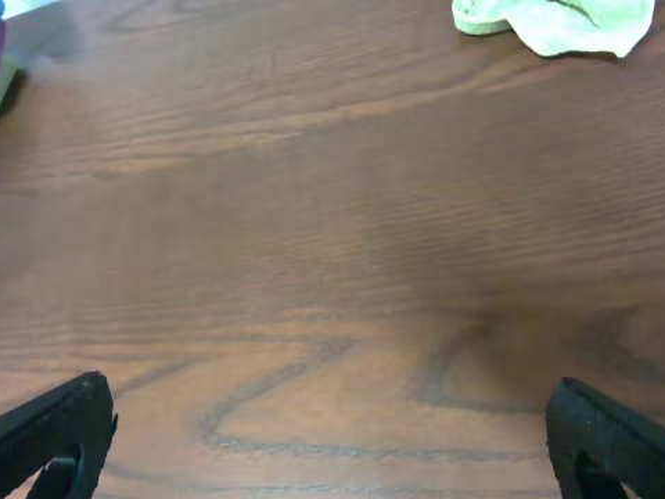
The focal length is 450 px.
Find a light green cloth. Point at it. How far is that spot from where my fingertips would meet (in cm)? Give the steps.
Where the fingertips would meet: pixel (323, 412), depth ≈ 9.5 cm
Light green cloth: pixel (560, 27), depth ≈ 32.2 cm
Ahead = object depth − fingertip depth = 32.2 − 9.5 = 22.7 cm
Right of the fingertips ≈ 17.1 cm
Down from the fingertips ≈ -19.4 cm
Distance = √(ahead² + right² + down²) = √(22.7² + 17.1² + (-19.4)²) = 34.4 cm
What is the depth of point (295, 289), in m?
0.305
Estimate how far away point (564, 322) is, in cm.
25.0
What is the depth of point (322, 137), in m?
0.363
